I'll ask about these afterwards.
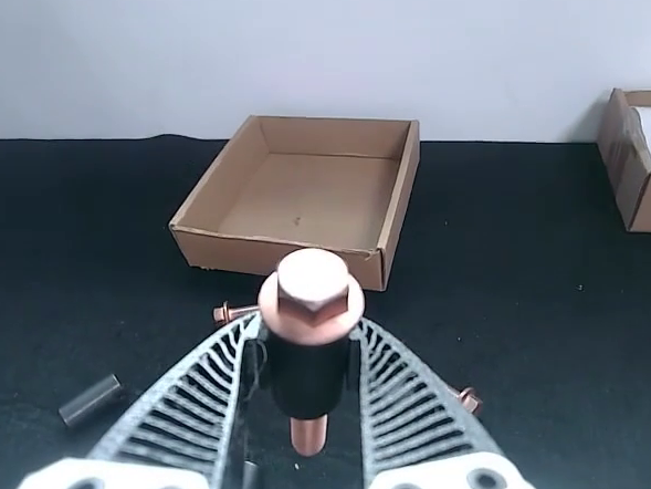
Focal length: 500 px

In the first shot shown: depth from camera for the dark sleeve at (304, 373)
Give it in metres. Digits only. 0.122
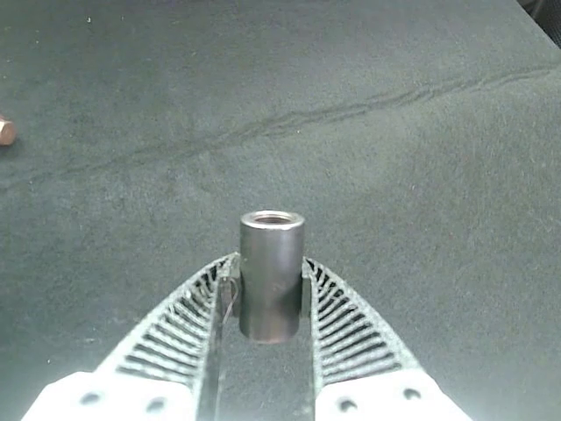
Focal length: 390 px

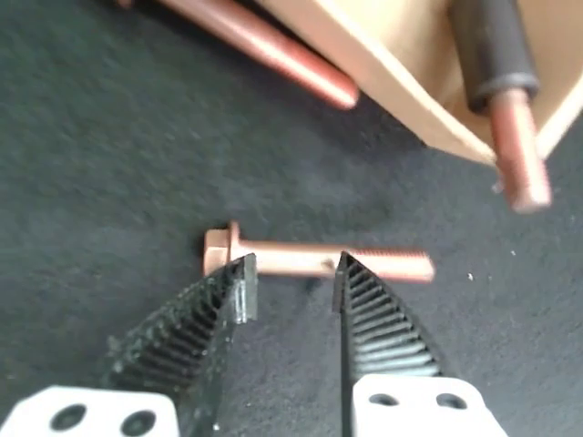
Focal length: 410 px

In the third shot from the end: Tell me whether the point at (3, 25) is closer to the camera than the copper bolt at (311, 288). No
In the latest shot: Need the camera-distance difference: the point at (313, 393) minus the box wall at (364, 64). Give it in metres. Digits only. 0.039
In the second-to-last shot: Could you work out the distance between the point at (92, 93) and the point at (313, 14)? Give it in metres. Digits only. 0.213
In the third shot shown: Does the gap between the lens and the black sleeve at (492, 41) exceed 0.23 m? No
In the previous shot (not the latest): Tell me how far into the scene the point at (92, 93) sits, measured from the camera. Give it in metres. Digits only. 0.277
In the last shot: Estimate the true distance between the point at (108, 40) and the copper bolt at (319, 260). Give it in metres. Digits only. 0.090
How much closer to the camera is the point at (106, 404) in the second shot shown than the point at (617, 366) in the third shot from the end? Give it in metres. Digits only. 0.204
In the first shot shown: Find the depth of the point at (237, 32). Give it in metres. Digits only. 0.441
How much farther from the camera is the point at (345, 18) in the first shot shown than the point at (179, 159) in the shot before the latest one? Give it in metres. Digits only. 0.145
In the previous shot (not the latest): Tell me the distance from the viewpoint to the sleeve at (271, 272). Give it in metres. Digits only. 0.119
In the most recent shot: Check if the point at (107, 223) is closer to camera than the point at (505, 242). Yes
